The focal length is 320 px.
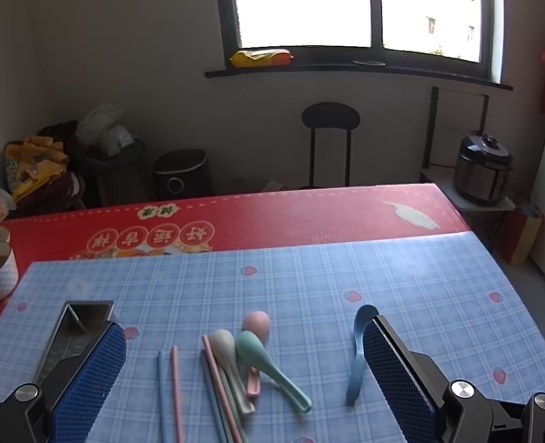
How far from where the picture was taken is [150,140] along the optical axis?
4.486 feet

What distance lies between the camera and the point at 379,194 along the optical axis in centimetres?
74.9

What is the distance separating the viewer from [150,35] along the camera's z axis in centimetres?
113.0

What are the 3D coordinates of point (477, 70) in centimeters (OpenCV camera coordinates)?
(114.4, -83.6, 137.9)

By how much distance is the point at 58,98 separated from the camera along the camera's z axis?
1.199 meters

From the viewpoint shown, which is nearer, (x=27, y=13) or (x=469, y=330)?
(x=469, y=330)

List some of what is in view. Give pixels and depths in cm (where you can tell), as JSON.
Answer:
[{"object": "green spoon", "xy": [270, 366], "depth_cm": 38.3}, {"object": "blue spoon", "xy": [357, 353]}, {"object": "pink spoon", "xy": [257, 323], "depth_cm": 44.3}, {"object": "tray", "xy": [75, 327], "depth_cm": 44.8}, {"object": "white spoon", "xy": [227, 358], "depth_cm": 39.8}]

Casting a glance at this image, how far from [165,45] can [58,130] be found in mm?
568

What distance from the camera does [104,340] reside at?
0.298 ft

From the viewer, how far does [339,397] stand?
358 millimetres

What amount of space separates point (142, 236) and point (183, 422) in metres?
0.424

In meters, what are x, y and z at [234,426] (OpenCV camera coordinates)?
(-0.040, 0.238, 0.322)

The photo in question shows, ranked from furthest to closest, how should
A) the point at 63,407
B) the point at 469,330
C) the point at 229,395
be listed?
the point at 469,330 > the point at 229,395 > the point at 63,407

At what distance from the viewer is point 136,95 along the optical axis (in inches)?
49.50

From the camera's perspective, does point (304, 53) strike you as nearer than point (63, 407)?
No

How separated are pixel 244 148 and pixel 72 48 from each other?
938 millimetres

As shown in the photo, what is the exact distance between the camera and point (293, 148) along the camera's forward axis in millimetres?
1454

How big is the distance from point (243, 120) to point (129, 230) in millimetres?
856
